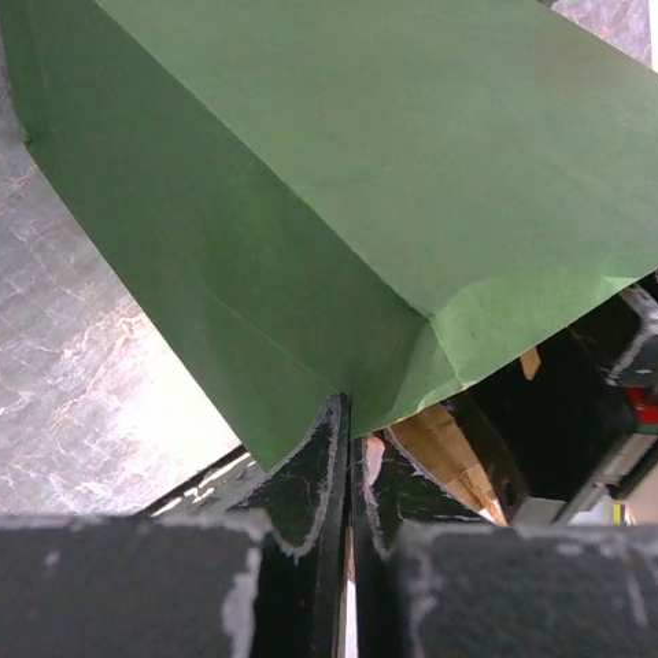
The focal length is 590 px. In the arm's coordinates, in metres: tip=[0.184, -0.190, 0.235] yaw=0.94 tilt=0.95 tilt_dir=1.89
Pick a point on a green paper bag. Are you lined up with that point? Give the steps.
Green paper bag: at (370, 178)
Where the gripper would land if lowered vertically: (90, 315)
Gap right in the picture: about 0.001 m
Gap up in the picture: about 0.055 m
Picture right, in the arm's axes = (cos(yaw), sin(yaw)) = (cos(0.94), sin(0.94)) = (0.590, 0.808)
Picture up, in the arm's axes = (-sin(yaw), cos(yaw)) = (-0.808, 0.590)
Move = gap right * picture right + gap up * picture up = 0.001 * (0.590, 0.808) + 0.055 * (-0.808, 0.590) = (-0.044, 0.033) m
New position = tip + move = (0.184, -0.190) + (-0.044, 0.033) = (0.140, -0.157) m
Length of the move = sqrt((-0.044)^2 + 0.033^2) = 0.055 m
Lined up (within 0.02 m)? 0.055 >= 0.02, so no
